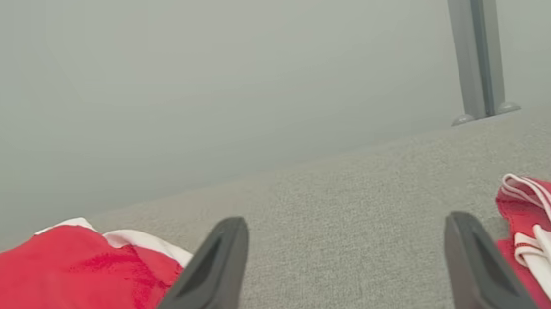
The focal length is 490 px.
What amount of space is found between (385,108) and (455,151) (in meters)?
0.34

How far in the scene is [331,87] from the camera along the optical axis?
0.71 meters

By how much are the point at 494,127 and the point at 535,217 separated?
6.39 inches

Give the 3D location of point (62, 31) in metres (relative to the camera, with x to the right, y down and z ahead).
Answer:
(-0.295, -0.172, 0.714)

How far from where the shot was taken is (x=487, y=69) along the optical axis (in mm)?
674

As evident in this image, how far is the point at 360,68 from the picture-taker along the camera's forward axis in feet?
2.28

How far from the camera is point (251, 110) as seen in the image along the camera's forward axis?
74.0cm

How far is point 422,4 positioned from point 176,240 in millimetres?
458

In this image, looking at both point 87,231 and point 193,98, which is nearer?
point 87,231

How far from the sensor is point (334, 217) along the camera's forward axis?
0.36m

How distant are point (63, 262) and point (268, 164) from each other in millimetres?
404

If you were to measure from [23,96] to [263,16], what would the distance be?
1.238 ft

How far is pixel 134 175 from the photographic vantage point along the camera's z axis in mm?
811

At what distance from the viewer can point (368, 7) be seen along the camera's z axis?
2.156ft

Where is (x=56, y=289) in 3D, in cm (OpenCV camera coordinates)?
(-15.7, 9.8, 37.5)

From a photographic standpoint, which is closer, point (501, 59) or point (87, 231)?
point (87, 231)

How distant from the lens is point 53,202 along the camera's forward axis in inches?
33.29

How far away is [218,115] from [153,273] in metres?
0.43

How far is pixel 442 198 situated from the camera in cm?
33.8

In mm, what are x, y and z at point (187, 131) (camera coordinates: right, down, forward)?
(-132, -35, 767)
